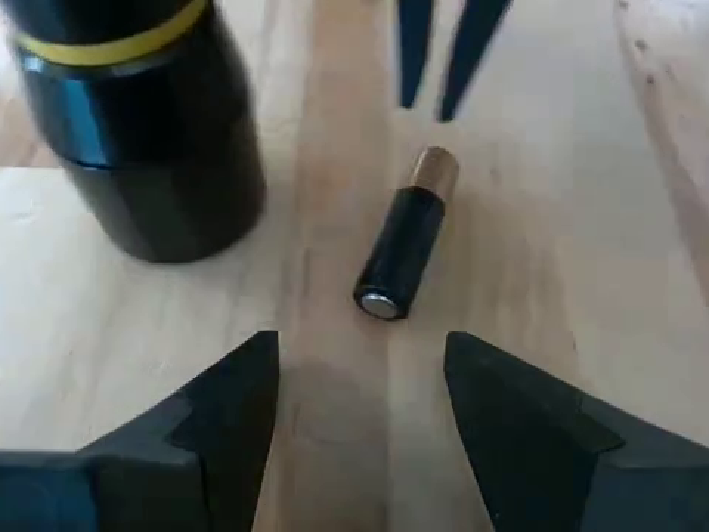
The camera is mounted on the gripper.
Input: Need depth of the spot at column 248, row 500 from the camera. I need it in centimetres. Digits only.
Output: 7.9
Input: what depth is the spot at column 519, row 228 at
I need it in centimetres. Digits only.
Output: 13.5
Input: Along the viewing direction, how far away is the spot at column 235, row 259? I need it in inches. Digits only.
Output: 4.9
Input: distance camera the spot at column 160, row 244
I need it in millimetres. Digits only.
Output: 115
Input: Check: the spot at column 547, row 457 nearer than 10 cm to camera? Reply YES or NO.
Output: YES.
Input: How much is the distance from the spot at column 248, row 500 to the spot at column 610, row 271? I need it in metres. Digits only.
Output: 0.105
